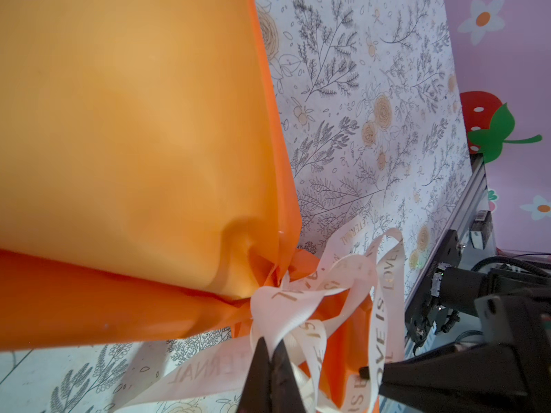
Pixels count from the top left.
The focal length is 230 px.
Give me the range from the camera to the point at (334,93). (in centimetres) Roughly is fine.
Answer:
I'd estimate 24 cm.
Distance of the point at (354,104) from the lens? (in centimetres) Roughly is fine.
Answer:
Around 26 cm.
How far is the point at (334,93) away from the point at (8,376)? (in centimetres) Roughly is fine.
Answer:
Estimated: 30 cm.
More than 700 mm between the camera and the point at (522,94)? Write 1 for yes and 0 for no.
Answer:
0
